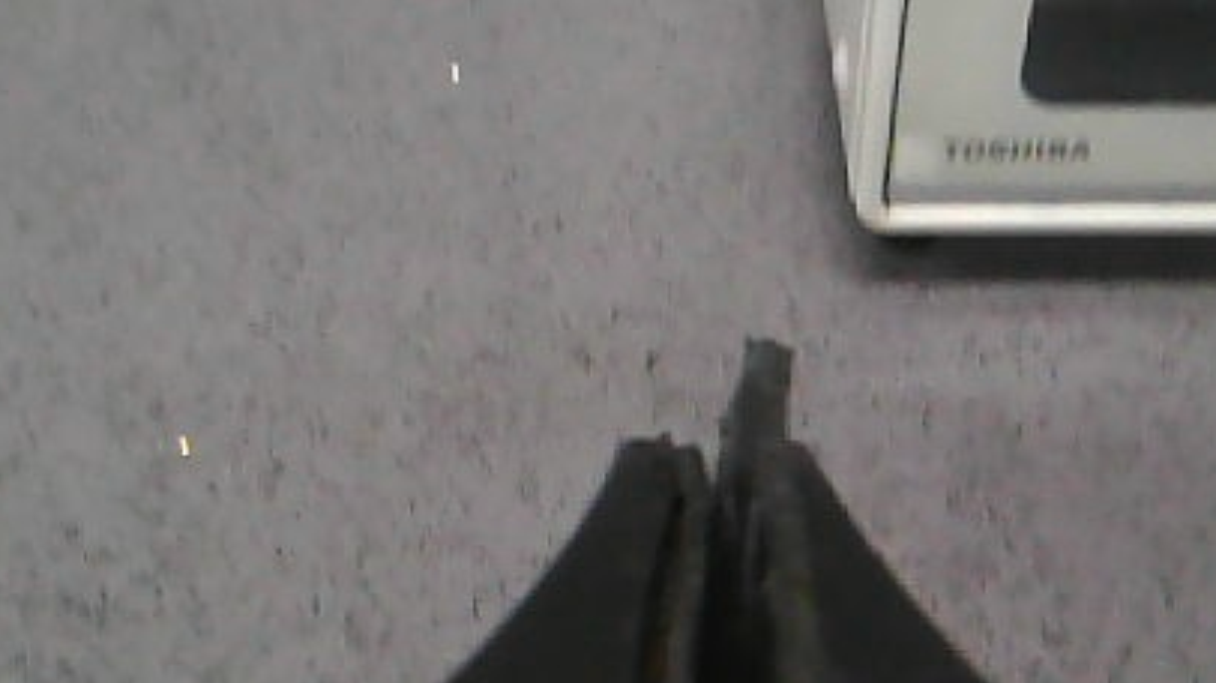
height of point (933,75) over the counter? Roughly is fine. 7 centimetres
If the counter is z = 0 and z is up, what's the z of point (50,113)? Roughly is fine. 0 centimetres
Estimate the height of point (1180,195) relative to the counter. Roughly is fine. 4 centimetres
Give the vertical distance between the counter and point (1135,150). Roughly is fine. 5 centimetres
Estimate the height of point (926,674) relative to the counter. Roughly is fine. 22 centimetres
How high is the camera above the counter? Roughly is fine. 29 centimetres
